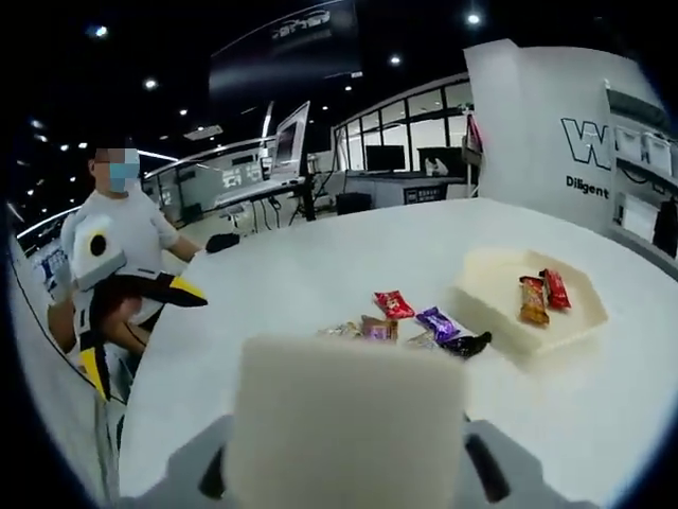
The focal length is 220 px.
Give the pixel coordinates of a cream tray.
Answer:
(498, 306)

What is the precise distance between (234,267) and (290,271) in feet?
0.438

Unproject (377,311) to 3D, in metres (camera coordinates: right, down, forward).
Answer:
(0.029, 0.050, 0.246)

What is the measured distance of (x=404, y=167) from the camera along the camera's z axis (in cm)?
273.3

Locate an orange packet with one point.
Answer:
[532, 300]

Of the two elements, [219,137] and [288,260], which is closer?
[288,260]

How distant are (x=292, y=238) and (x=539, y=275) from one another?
1.662 ft

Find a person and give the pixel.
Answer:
(116, 233)

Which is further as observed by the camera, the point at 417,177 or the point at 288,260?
the point at 417,177

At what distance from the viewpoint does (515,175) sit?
1.747 meters

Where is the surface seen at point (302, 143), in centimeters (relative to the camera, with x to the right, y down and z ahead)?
(-13.7, -34.1, 54.0)

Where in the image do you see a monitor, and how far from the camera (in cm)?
[286,138], 64.6 cm

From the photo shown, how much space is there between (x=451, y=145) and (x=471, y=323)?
149.18 inches

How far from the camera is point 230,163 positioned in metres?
4.293

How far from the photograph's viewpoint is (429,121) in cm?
318.0

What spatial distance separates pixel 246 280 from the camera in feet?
1.124

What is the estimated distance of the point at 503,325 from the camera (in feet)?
0.551

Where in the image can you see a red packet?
(555, 287)

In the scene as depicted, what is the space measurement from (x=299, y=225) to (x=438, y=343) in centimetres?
53.6

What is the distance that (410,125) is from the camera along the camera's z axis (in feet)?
11.801

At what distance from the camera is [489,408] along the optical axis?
0.118m

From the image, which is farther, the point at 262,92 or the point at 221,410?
the point at 262,92
